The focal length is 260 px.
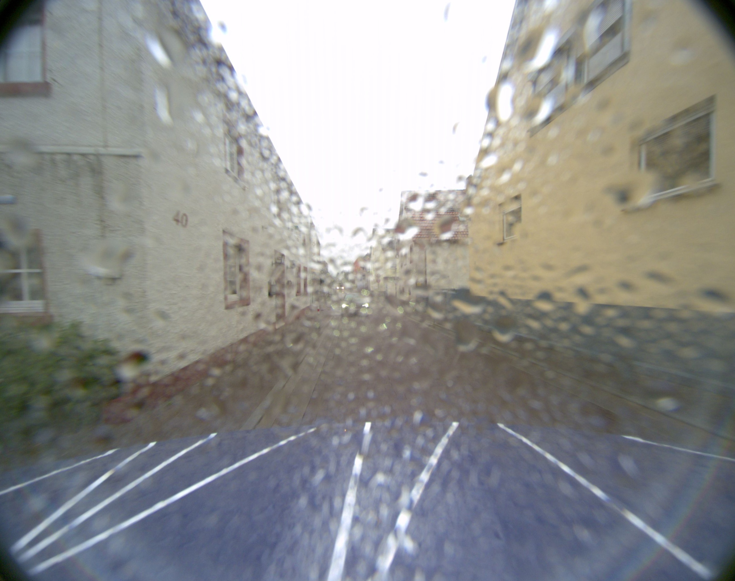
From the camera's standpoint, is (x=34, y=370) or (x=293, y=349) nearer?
(x=34, y=370)

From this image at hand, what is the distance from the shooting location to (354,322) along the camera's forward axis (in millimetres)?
13582

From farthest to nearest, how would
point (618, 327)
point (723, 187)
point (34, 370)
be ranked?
point (618, 327) → point (723, 187) → point (34, 370)

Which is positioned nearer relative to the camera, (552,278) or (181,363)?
(181,363)

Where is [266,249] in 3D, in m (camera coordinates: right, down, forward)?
(-3.19, -1.36, 8.02)

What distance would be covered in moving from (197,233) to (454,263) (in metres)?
16.9

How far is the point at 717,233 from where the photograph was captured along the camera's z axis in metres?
3.32

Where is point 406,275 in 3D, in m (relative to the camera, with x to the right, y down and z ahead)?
(3.21, -1.57, 22.21)

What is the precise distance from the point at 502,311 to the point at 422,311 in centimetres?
971

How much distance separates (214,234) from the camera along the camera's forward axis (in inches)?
195

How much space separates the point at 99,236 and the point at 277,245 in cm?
632

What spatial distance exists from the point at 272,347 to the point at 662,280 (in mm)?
8214

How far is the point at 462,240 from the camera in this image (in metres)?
18.1

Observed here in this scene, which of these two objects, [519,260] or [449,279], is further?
[449,279]

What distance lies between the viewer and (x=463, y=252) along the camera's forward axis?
18.5 m

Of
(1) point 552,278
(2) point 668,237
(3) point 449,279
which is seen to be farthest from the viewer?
(3) point 449,279

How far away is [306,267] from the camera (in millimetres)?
15493

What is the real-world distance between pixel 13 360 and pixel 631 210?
8.50 m

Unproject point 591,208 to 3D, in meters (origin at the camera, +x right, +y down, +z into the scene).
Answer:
(4.22, -1.61, 4.90)

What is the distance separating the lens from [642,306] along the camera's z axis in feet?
13.7

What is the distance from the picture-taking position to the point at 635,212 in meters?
4.22

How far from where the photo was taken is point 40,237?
9.86ft

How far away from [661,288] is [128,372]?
294 inches
